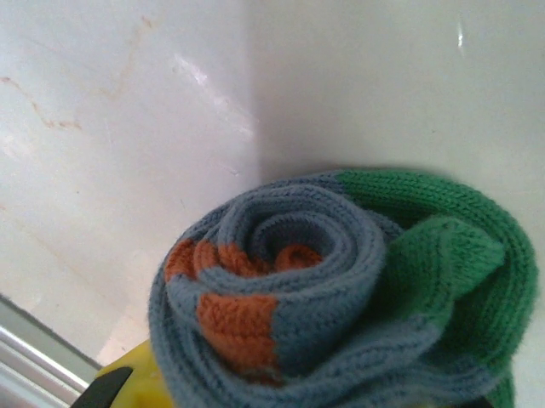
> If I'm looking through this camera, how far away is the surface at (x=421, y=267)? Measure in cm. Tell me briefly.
6.5 cm or so.
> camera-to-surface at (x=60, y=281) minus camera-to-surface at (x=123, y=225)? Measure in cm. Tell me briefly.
I'd say 2.8 cm.
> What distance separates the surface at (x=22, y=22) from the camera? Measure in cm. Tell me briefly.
About 7.2 cm from the camera.
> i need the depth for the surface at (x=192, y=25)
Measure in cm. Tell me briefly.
It's 6.4 cm away.
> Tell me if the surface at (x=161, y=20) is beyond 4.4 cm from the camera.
yes
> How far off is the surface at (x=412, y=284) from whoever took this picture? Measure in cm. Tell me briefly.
About 6.5 cm.
